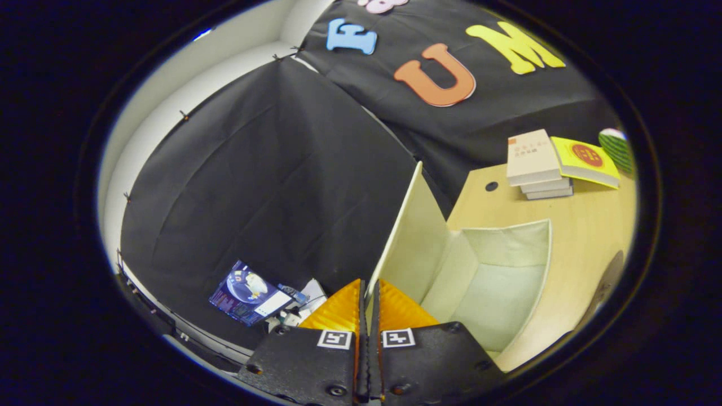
### What distance separates pixel x=234, y=142 from the camera?
644 millimetres or so.

### Checking: how far is pixel x=506, y=120 from my camera right now?
Close to 464 millimetres.

### What's the length of the vector from pixel x=499, y=265 to pixel x=340, y=228?
715 millimetres

### Tell me the depth offset from pixel x=499, y=265 to pixel x=239, y=281.
Looks like 266 millimetres.

